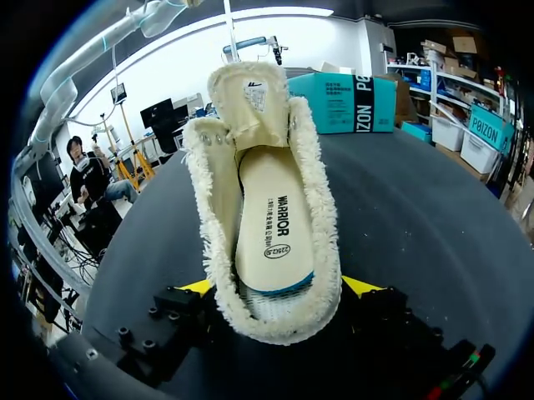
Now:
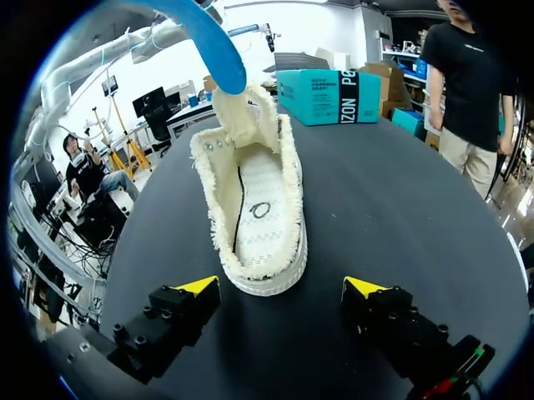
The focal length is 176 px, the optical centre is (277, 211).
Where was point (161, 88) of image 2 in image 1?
[169, 100]
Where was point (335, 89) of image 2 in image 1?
[350, 95]
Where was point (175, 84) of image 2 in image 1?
[183, 97]
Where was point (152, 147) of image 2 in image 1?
[159, 159]
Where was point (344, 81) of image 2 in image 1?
[358, 86]
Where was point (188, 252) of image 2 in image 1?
[179, 274]
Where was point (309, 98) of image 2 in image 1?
[323, 104]
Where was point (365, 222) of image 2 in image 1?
[401, 238]
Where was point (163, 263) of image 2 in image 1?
[150, 284]
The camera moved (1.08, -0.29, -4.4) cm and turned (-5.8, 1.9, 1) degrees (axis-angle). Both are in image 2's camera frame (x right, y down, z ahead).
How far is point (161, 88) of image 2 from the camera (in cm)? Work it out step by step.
Same point in image 1: (169, 100)
Lens distortion: too large to triangulate
Depth: about 173.5 cm
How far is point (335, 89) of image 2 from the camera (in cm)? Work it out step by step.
Same point in image 1: (350, 95)
Lens distortion: too large to triangulate
Depth: about 32.5 cm
